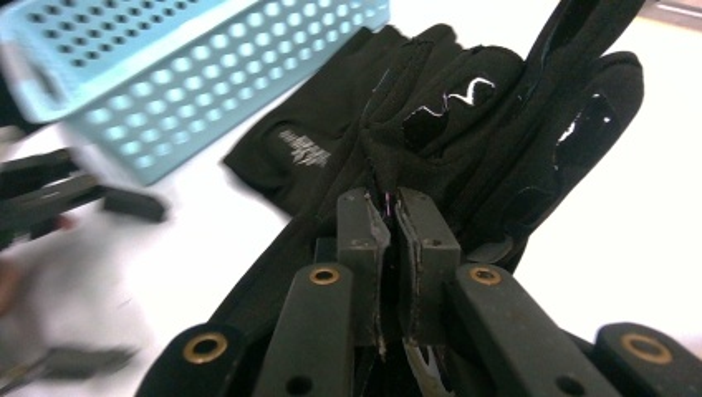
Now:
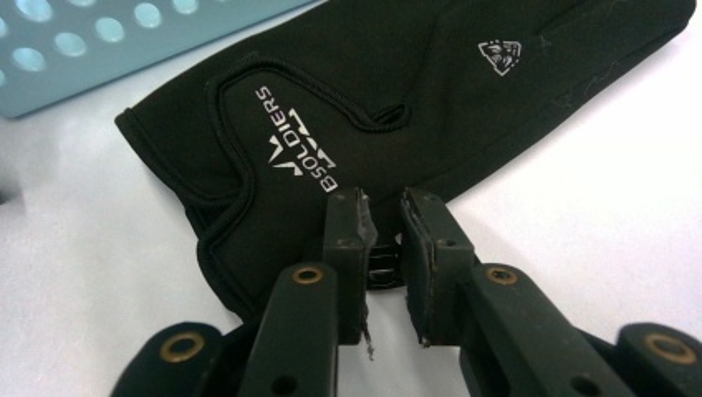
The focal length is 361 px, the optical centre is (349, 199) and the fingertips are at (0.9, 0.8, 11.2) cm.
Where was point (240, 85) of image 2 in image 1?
[273, 132]
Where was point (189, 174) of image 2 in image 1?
[259, 178]
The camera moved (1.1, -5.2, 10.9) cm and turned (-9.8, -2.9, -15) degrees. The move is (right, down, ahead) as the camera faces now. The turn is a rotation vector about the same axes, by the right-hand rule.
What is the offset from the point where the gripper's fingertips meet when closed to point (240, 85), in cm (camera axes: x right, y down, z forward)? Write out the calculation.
In image 1: (273, 132)
Lens distortion: small
Without the rotation = (273, 132) rotated by (9.8, 2.9, 15) degrees = (317, 51)
Shift in x = 317 - 240 = 77 px
Pixels from centre = 317 - 349 = -32 px
Depth = (focal length * move right - pixels from centre * move ahead) / shift = (361 * 1.1 - (-32) * 10.9) / 77 = (397.1 - (-348.8)) / 77 = 745.9 / 77 = 9.7 cm
Right of the camera = (x - centre x) * depth / focal length = (240 - 349) * 9.7 / 361 = -2.9 cm
Down from the camera = (y - centre y) * depth / focal length = (85 - 199) * 9.7 / 361 = -3.1 cm
From the fingertips = (right, down, depth) - fingertips = (-2.9, -3.1, 9.7) - (0.9, 0.8, 11.2) = (-3.8, -3.9, -1.5) cm
Would closing now pinch that exact spot? no
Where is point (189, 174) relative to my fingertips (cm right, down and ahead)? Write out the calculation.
In image 1: (259, 178)
Lens distortion: small
Without the rotation = (259, 178) rotated by (9.8, 2.9, 15) degrees = (292, 95)
Shift in x = 292 - 189 = 103 px
Pixels from centre = 292 - 349 = -57 px
Depth = (focal length * move right - pixels from centre * move ahead) / shift = (361 * 1.1 - (-57) * 10.9) / 103 = (397.1 - (-621.3)) / 103 = 1018.4 / 103 = 9.9 cm
Right of the camera = (x - centre x) * depth / focal length = (189 - 349) * 9.9 / 361 = -4.4 cm
Down from the camera = (y - centre y) * depth / focal length = (174 - 199) * 9.9 / 361 = -0.7 cm
From the fingertips = (right, down, depth) - fingertips = (-4.4, -0.7, 9.9) - (0.9, 0.8, 11.2) = (-5.3, -1.5, -1.3) cm
Would closing now pinch that exact spot? no
